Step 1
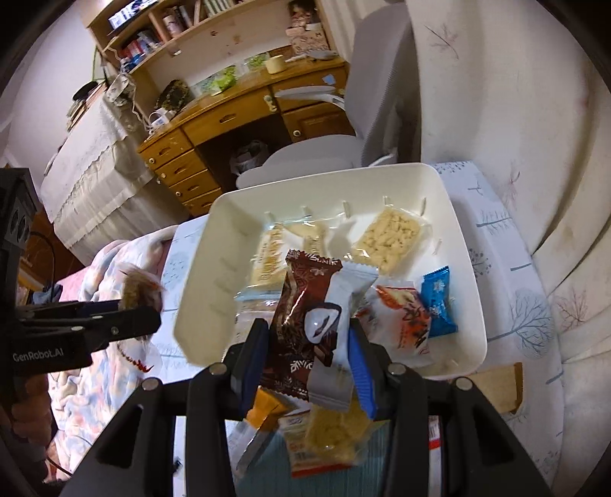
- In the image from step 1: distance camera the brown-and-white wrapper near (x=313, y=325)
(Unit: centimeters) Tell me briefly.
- Close to 11.3 cm.
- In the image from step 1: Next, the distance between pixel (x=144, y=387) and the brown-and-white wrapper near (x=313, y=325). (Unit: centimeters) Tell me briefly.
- Roughly 8.2 cm in a straight line.
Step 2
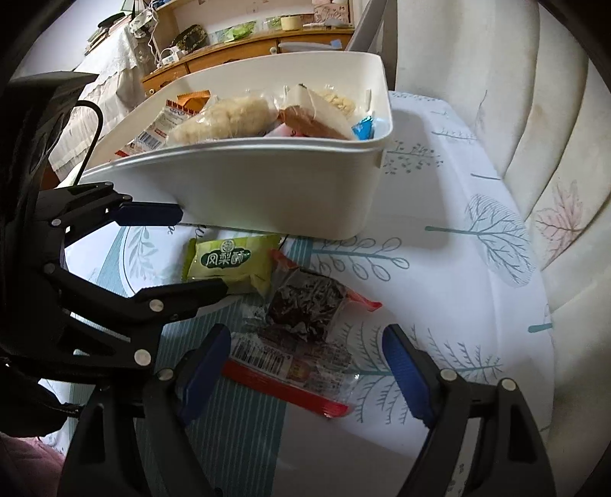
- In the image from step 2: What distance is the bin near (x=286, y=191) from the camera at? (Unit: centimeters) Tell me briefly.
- The camera is 12.4 cm from the bin near (x=286, y=191).
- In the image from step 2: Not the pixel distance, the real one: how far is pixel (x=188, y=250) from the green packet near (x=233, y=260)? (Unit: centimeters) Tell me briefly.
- approx 4.5 cm
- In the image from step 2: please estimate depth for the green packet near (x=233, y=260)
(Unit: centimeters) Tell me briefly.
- The camera is 15.0 cm from the green packet near (x=233, y=260).
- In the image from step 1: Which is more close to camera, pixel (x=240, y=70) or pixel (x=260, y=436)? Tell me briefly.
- pixel (x=260, y=436)
